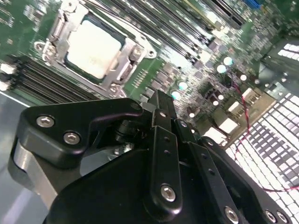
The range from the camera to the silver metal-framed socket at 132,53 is 182 millimeters.
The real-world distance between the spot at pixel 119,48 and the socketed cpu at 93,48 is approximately 25 millimeters.
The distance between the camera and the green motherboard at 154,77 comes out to 198 millimeters.
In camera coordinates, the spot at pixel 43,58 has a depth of 184 millimeters.
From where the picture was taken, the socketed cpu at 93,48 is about 176 millimeters away.
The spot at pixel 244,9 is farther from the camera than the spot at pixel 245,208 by 84 millimeters.
